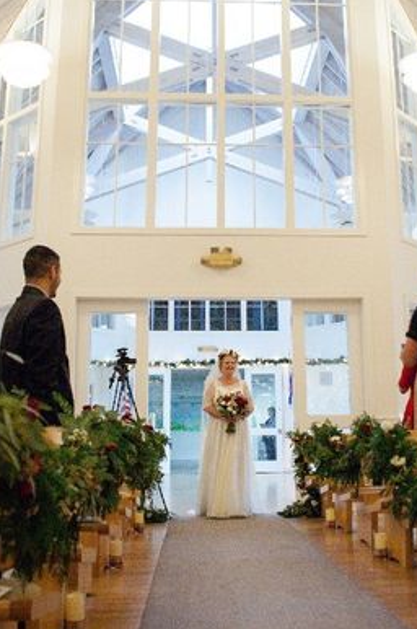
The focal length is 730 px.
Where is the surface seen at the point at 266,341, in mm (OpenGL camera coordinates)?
(1175, -534, -14772)

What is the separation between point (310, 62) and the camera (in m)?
8.79

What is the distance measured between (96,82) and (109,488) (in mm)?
6178

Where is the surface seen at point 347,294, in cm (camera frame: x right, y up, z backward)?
(156, 23, -810)

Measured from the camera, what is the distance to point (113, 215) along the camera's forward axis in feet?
27.0

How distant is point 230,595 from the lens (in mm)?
3299

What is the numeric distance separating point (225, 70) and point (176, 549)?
5.90 m

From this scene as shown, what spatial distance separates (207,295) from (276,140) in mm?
2056

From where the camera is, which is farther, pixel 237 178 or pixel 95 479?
pixel 237 178

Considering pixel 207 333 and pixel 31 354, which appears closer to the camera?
pixel 31 354

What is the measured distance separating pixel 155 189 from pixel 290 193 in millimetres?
1550

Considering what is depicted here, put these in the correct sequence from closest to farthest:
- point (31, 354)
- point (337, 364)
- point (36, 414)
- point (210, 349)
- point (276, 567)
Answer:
point (36, 414), point (31, 354), point (276, 567), point (337, 364), point (210, 349)

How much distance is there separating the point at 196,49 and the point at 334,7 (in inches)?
73.1

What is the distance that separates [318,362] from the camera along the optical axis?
8.17 metres

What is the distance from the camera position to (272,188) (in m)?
8.37

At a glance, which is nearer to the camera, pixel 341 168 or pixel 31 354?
pixel 31 354

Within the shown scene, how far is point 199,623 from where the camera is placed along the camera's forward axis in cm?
282

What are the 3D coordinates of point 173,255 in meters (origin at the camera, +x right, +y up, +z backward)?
(-0.39, 0.67, -8.13)

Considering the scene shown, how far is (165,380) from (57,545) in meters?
12.9

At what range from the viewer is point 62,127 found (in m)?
8.24

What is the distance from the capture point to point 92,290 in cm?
801

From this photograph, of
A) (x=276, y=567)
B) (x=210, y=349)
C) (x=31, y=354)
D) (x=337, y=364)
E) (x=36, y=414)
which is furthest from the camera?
(x=210, y=349)

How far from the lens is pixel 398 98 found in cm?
877
